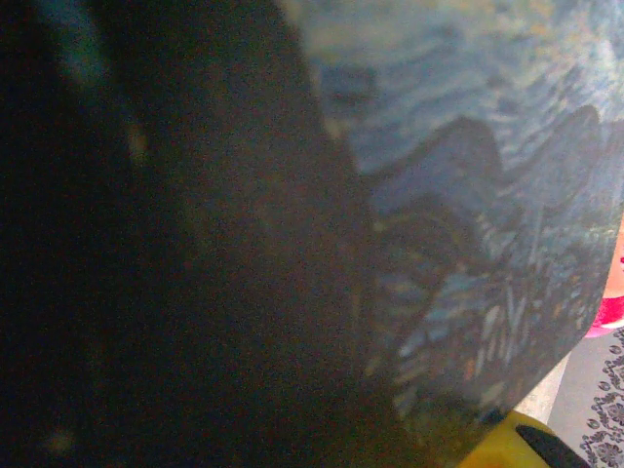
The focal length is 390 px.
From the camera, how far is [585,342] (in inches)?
24.37

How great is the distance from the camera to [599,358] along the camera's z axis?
0.60m

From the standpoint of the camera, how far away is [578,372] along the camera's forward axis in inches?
23.81

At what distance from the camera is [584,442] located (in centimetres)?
56.3

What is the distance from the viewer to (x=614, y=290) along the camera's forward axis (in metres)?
0.23
